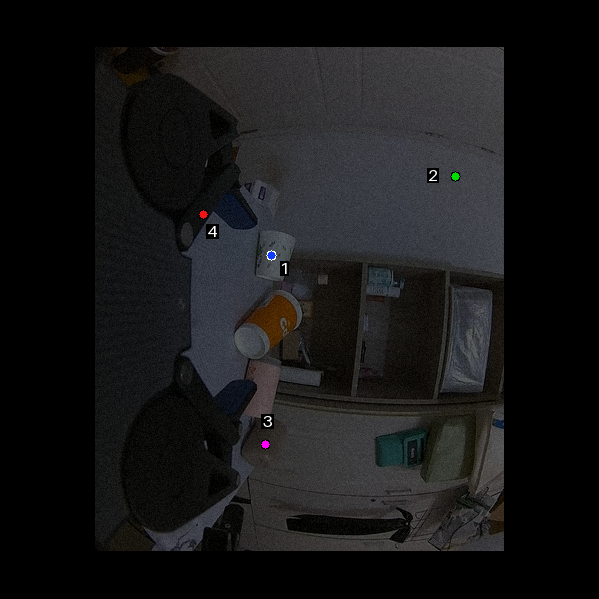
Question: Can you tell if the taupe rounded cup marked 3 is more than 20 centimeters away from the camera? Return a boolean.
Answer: true

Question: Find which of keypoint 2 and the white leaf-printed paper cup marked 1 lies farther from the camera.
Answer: keypoint 2

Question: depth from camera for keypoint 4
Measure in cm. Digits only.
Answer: 6.9

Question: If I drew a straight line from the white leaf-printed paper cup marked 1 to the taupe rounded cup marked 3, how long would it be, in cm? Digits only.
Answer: 36.4

